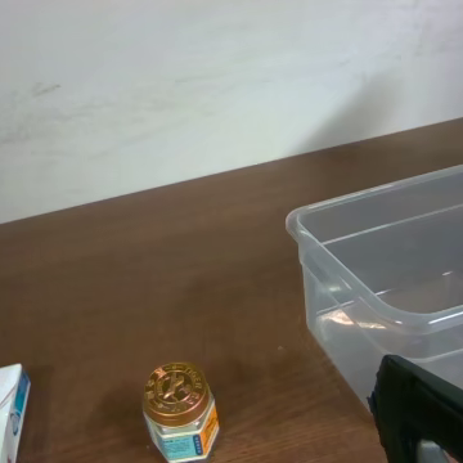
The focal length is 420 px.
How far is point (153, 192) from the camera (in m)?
0.623
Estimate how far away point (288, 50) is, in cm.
58.2
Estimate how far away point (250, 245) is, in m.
0.454
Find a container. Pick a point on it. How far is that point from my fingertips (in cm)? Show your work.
Where the fingertips would meet: at (172, 380), depth: about 9.5 cm
Container: at (179, 400), depth: about 23.6 cm
Ahead = object depth - fingertip depth = 23.6 - 9.5 = 14.1 cm
Right of the fingertips: about 0.2 cm
Down from the fingertips: about 6.1 cm
Total distance = sqrt(ahead^2 + right^2 + down^2) = sqrt(14.1^2 + 0.2^2 + 6.1^2) = 15.4 cm
